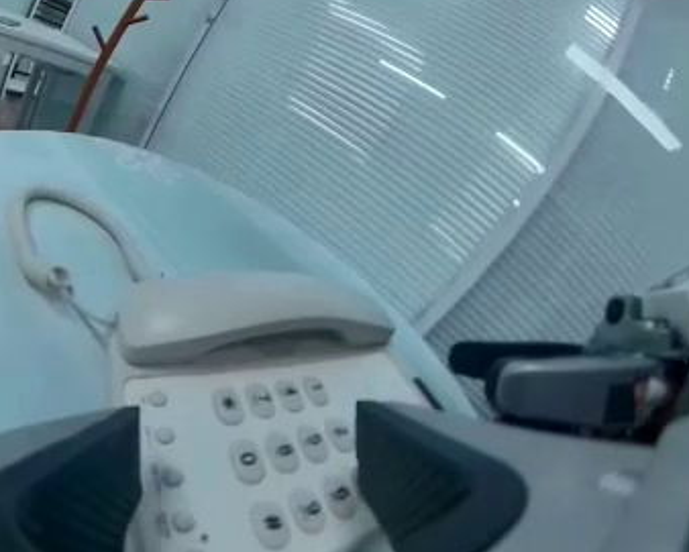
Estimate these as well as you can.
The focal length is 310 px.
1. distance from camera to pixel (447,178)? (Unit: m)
0.753 m
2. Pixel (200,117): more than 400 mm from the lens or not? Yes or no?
yes
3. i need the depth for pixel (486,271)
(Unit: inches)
30.1 in
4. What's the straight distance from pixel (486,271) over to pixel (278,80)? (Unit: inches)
29.3 in
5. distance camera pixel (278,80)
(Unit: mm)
782 mm
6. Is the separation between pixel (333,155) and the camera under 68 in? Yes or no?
yes
